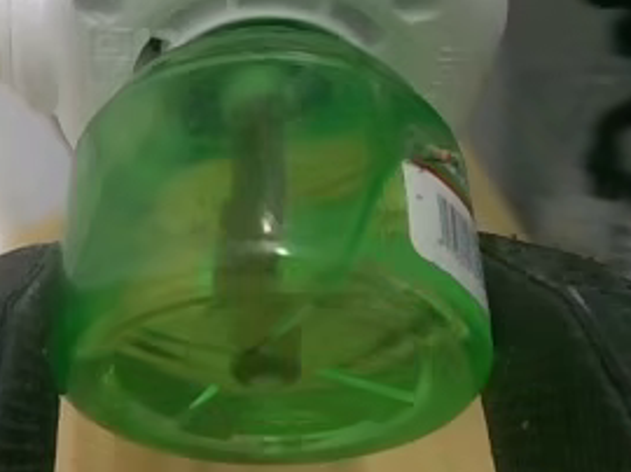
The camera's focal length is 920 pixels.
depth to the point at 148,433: 0.096 metres
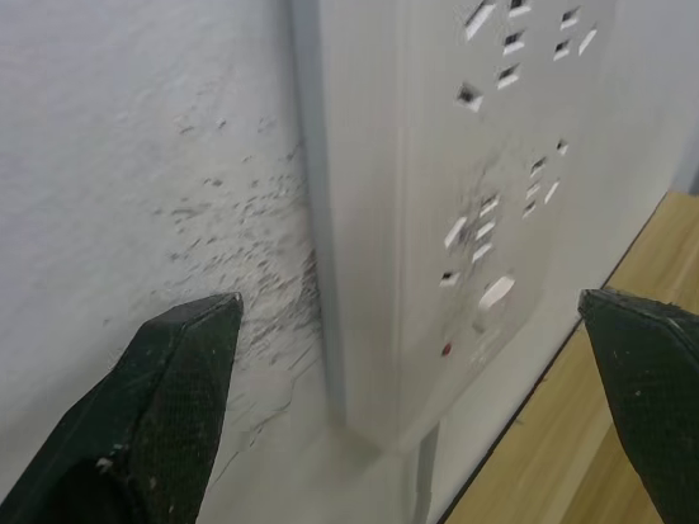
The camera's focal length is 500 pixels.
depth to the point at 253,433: 0.126 metres
